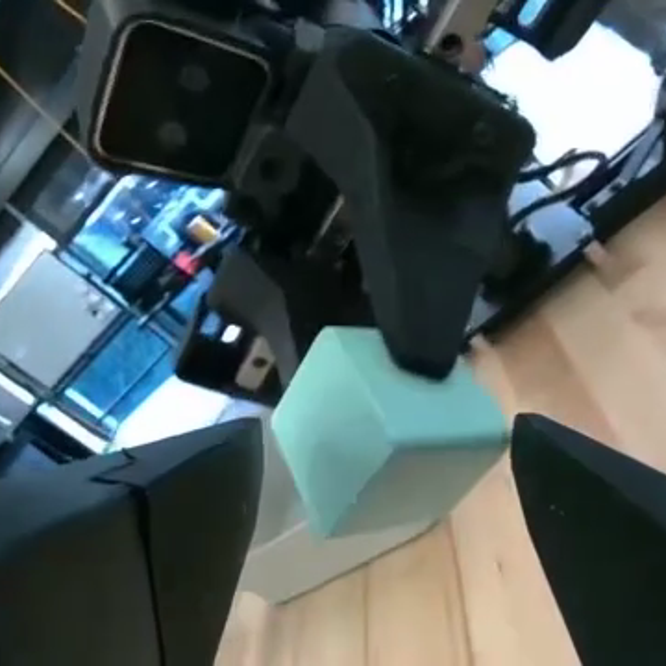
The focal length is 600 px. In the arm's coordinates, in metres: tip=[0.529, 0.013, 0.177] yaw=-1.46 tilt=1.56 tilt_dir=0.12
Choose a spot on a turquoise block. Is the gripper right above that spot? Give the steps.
Turquoise block: at (378, 435)
Spot straight below the gripper: (385, 443)
Gap right in the image ≈ 0.004 m
Gap up in the image ≈ -0.009 m
Image right, in the arm's axes = (cos(yaw), sin(yaw)) = (cos(-1.46), sin(-1.46)) = (0.111, -0.994)
Image up, in the arm's axes = (-sin(yaw), cos(yaw)) = (0.994, 0.111)
Move = gap right × image right + gap up × image up = 0.004 × (0.111, -0.994) + (-0.009) × (0.994, 0.111) = (-0.009, -0.005) m
Target = tip + move = (0.529, 0.013) + (-0.009, -0.005) = (0.520, 0.008) m
Length of the move = √((-0.009)² + (-0.005)²) = 0.010 m
Lined up (within 0.02 m)? 0.010 < 0.02, so yes
